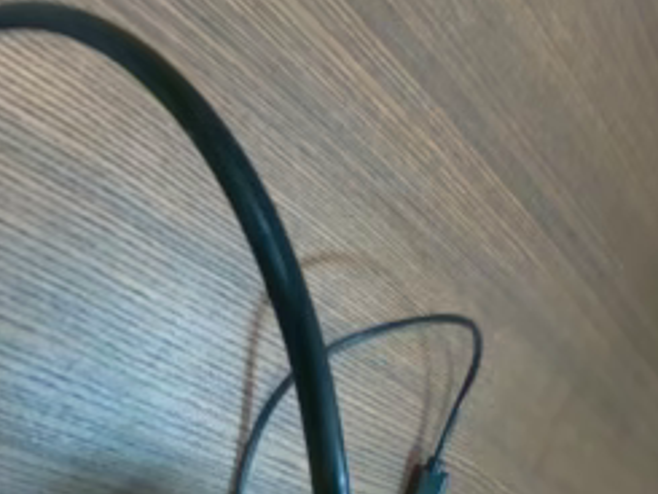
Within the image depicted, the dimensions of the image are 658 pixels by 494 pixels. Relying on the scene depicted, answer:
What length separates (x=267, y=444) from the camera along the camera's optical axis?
0.997 feet

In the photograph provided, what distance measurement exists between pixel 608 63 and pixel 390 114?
16.9 cm

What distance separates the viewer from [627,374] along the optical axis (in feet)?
1.693

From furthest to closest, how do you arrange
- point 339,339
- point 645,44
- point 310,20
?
point 645,44
point 339,339
point 310,20

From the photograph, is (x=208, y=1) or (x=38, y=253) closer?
(x=38, y=253)

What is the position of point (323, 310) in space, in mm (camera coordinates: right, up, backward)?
(-2, -23, -312)

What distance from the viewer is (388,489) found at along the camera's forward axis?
1.185ft

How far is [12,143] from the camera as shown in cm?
21.9

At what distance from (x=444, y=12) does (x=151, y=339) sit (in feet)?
0.553

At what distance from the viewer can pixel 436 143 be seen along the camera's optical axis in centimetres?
34.3

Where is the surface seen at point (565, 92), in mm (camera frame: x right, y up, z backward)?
(111, 73, -408)

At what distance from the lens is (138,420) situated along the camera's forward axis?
262 millimetres

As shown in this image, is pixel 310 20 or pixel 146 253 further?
pixel 310 20

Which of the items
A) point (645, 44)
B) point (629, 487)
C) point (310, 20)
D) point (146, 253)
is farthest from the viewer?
point (629, 487)

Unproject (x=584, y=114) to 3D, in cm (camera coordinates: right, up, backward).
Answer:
(12.5, 6.5, -42.5)

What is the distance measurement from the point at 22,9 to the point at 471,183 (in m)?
0.206

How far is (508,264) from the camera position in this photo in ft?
1.307

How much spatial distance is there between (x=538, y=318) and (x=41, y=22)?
0.286m

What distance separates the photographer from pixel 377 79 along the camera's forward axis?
312mm

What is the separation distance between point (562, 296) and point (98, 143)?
0.278 meters

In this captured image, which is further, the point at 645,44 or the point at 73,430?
the point at 645,44

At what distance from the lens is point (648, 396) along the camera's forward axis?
546 millimetres

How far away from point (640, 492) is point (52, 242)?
1.512 feet
